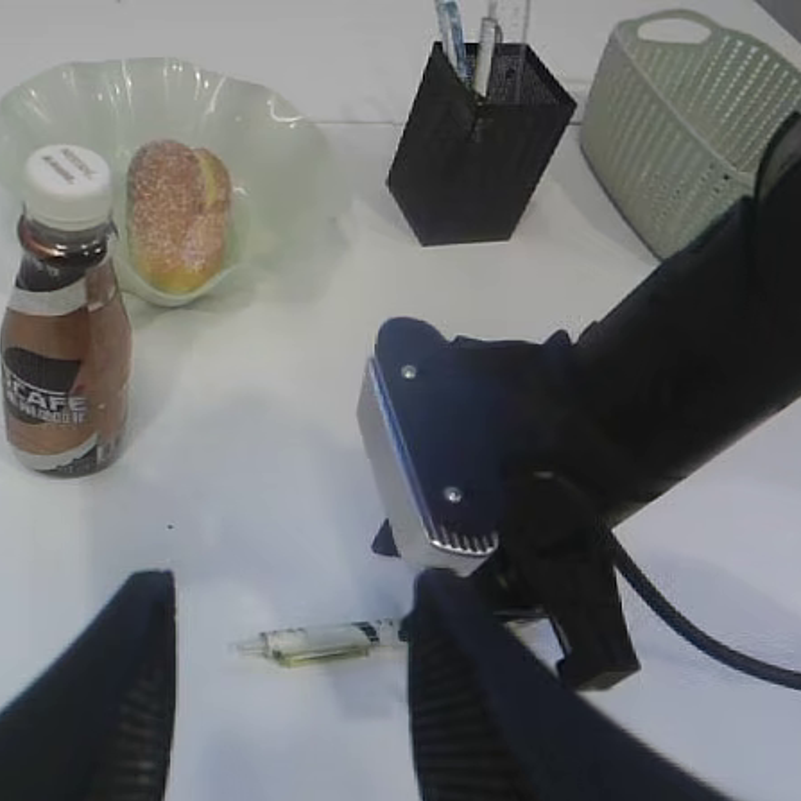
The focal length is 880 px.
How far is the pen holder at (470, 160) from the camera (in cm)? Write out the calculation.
Real size ≈ 9.5 cm
Edge pixels: (408, 122), (544, 169)
Size in the image = √((544 - 408)² + (169 - 122)²) = 144 px
Distance from the camera = focal length × real size / size in the image = 880 × 9.5 / 144 = 58.1 cm
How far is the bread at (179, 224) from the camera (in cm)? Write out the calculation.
Real size ≈ 9.1 cm
Edge pixels: (179, 142), (179, 292)
Size in the image = 292 - 142 = 150 px
Distance from the camera = focal length × real size / size in the image = 880 × 9.1 / 150 = 53.4 cm
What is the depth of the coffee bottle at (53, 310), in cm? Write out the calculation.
Real size ≈ 4.8 cm
Edge pixels: (6, 310), (124, 310)
Size in the image = 124 - 6 = 118 px
Distance from the camera = focal length × real size / size in the image = 880 × 4.8 / 118 = 35.8 cm
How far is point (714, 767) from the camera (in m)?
0.40
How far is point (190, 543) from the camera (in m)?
0.42
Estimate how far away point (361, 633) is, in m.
0.41
